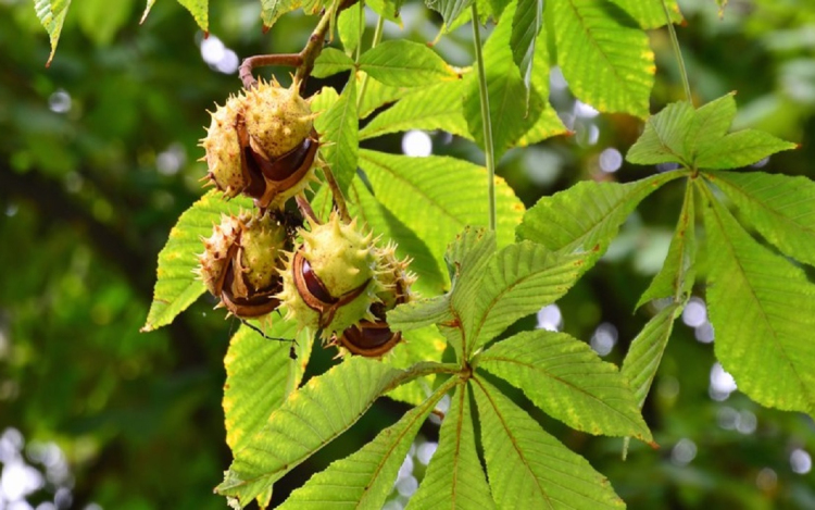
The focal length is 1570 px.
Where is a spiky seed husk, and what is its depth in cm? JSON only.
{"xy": [335, 274], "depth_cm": 67.6}
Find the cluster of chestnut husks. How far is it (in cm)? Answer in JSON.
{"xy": [288, 253], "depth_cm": 70.1}
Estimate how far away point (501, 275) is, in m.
0.65
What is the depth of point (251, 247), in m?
0.71
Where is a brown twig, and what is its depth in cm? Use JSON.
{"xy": [266, 61], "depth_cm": 73.2}
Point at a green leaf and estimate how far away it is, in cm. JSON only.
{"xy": [306, 424], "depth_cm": 63.1}
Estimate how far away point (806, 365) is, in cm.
73.0
